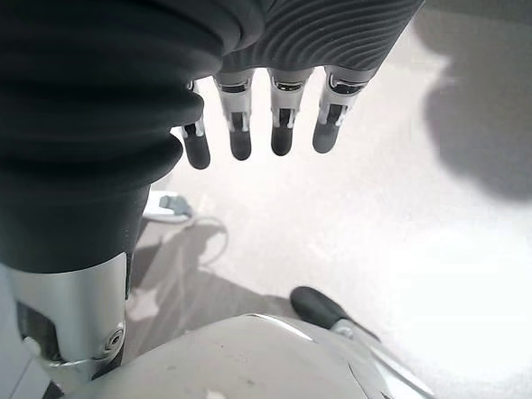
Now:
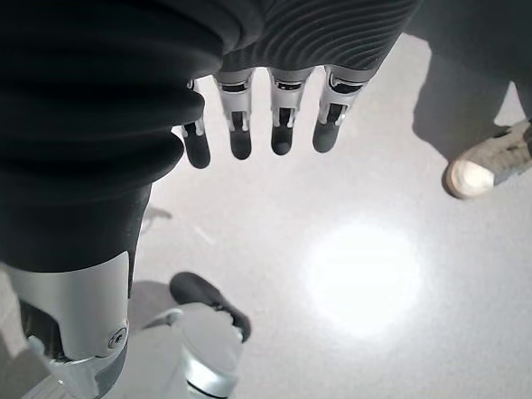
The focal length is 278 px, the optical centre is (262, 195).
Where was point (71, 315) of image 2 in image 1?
on the gripper
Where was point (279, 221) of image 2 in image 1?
[401, 234]
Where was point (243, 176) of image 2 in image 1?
[356, 187]
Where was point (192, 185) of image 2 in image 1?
[304, 199]
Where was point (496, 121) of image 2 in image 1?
out of view
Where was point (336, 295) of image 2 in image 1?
[481, 319]
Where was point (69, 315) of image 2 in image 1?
on the gripper
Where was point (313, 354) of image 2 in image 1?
[457, 385]
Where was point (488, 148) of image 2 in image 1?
out of view
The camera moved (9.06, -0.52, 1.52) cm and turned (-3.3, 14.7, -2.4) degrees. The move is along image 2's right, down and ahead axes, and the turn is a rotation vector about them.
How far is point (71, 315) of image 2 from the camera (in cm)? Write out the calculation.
Match in image 1: it moves with the camera, so can't triangulate
Estimated depth ≈ 6.3 cm
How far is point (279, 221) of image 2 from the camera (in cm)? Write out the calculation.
Match in image 1: (401, 234)
Lens distortion: small
With the camera's turn undone = (401, 234) rotated by (3.3, -14.7, 2.4) degrees = (319, 219)
Parallax in x = 319 - 279 = 40 px
Pixels from centre = 319 - 262 = 57 px
Depth = (focal length * move right - pixels from centre * move ahead) / parallax = (278 * 9.06 - 57 * 1.52) / 40 = (2518.68 - 86.64) / 40 = 2432.04 / 40 = 60.8 cm
